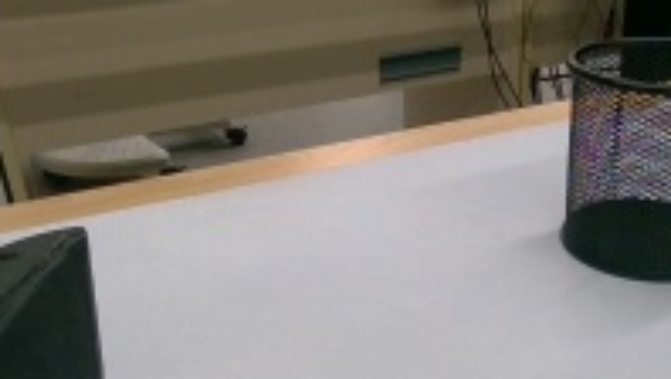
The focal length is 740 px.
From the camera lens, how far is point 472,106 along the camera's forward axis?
1867 mm

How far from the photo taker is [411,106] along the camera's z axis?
2237 mm

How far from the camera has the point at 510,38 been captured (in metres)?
1.743

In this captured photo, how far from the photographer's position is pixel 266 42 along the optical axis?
1539 millimetres

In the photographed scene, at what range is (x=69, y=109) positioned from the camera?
4.730ft

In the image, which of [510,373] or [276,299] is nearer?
[510,373]

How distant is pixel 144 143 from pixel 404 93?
80.7 cm

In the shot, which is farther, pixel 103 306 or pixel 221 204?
pixel 221 204

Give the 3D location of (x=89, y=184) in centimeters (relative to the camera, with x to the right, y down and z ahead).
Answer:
(-65.8, -1.2, 199.1)

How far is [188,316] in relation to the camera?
1.120ft

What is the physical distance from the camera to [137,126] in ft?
4.960

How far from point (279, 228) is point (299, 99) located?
1.220 meters

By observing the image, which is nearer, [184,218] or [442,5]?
[184,218]

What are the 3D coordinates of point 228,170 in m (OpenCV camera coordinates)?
(-0.079, -0.013, 0.550)

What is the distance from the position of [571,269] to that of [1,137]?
127.0 cm

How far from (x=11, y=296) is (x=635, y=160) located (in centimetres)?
30.7

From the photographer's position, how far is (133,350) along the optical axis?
31.9 centimetres

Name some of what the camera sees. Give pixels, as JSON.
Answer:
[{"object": "mesh cup", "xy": [662, 153]}]
